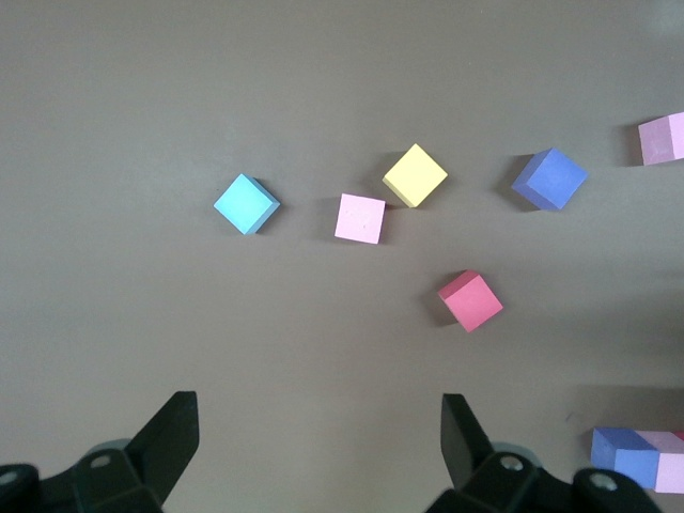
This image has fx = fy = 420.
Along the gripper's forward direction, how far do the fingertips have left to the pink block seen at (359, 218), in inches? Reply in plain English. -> In the pointing direction, the distance still to close between the jaws and the pink block seen at (359, 218) is 16.2 inches.
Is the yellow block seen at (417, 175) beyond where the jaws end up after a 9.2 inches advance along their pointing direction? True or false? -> true
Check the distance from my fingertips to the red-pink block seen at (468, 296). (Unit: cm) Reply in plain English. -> Distance from the claw tips to the red-pink block seen at (468, 296) is estimated at 45.0 centimetres.
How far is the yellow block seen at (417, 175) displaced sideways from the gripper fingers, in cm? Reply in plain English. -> The left/right gap between the gripper fingers and the yellow block seen at (417, 175) measures 10.6 centimetres right.
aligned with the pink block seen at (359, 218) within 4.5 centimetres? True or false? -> false
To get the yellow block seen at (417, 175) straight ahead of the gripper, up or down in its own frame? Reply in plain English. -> To aim directly at the yellow block seen at (417, 175), the end effector must shift, in its own frame, up.
